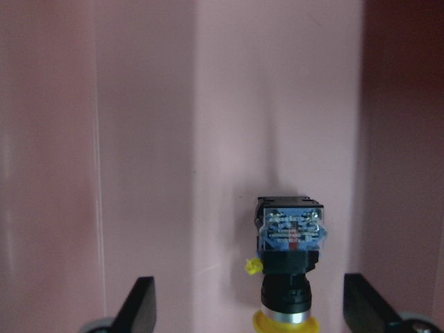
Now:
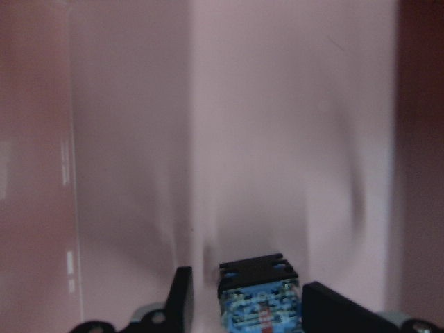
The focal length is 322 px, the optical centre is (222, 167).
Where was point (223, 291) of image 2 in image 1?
moved
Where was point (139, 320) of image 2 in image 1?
on the gripper
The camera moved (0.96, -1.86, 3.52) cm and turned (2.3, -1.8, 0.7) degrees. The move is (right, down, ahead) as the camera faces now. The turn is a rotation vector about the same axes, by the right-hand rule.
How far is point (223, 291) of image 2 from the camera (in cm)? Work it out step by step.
In image 1: it moved, so can't triangulate
Depth by eye ≈ 14.4 cm
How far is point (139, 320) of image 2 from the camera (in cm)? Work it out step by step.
In image 1: it moves with the camera, so can't triangulate
Depth by eye ≈ 11.5 cm
